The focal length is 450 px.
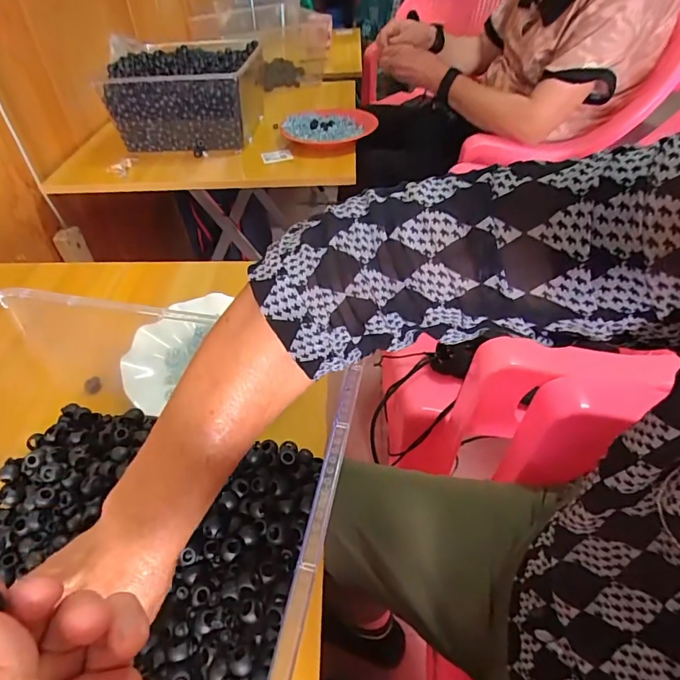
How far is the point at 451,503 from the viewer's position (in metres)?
0.466

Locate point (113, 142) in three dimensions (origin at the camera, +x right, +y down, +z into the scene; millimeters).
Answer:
(-496, -431, 963)

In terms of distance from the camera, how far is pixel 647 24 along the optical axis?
30.60 inches

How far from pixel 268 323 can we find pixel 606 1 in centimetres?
90.2

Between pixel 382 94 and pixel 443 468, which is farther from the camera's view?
pixel 382 94

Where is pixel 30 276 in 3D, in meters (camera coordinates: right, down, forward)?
(-0.438, -0.089, 0.616)

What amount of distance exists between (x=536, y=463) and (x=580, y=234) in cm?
35.8

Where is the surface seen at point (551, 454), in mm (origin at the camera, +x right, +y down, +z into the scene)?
(213, 116, 475)

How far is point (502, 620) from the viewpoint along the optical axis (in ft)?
1.185

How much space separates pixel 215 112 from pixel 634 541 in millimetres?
935

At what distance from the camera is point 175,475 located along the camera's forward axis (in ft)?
0.795

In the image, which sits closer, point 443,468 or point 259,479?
point 259,479

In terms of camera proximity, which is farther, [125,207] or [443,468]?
[125,207]

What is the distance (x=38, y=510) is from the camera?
0.328 m

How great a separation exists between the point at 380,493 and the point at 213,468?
0.864 feet

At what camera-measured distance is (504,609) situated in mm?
365

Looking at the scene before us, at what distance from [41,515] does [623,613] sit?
37.8cm

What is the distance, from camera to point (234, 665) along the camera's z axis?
0.271m

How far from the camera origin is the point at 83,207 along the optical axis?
107.4cm

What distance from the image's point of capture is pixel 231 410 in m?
0.243

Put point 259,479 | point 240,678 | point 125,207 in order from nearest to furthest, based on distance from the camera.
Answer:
point 240,678 → point 259,479 → point 125,207

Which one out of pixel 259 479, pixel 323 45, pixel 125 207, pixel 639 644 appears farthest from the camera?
pixel 323 45

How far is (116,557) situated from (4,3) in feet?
3.651
